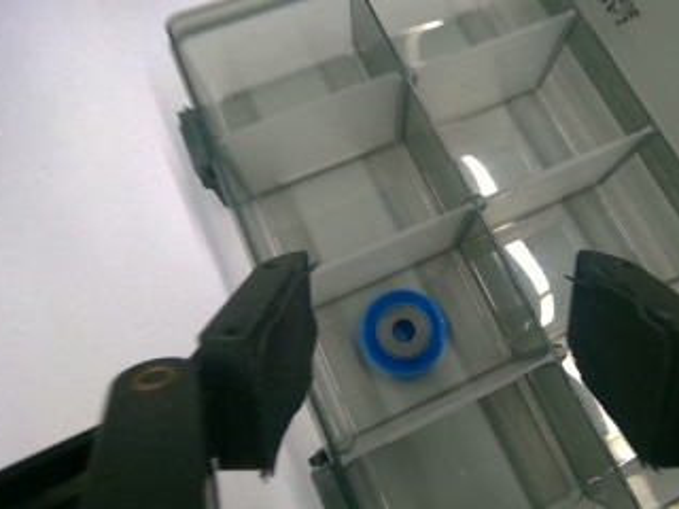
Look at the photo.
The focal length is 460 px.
What does the small blue disc measure across? Tell me briefly.
Around 2.8 cm, I'd say.

